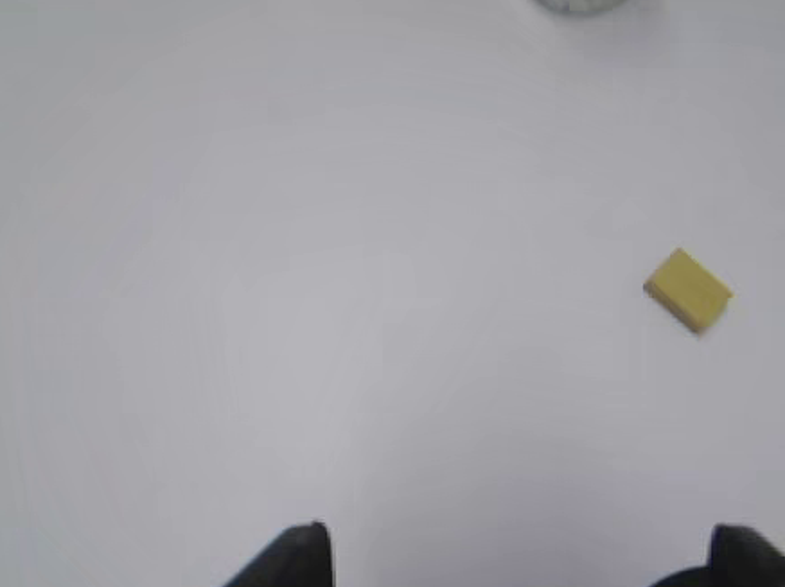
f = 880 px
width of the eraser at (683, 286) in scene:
32 mm
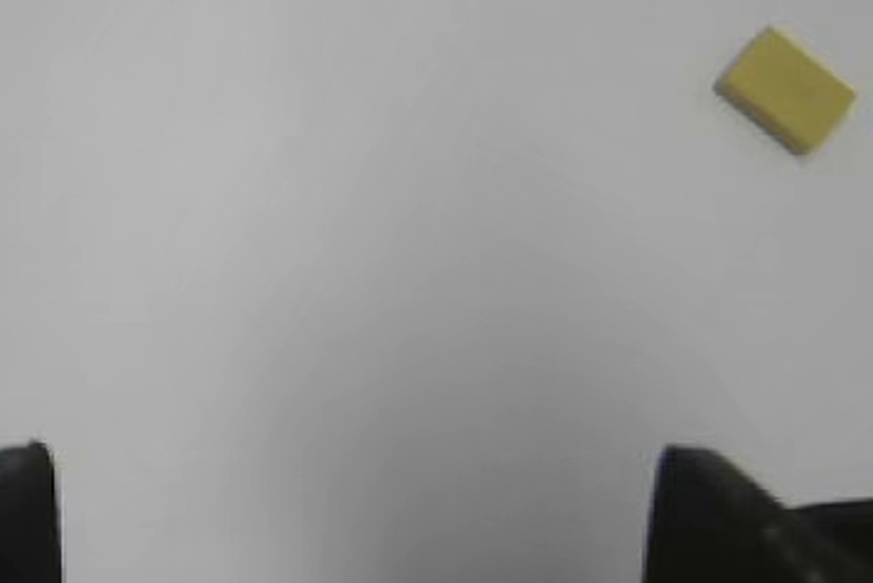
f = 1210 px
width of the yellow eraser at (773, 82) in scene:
31 mm
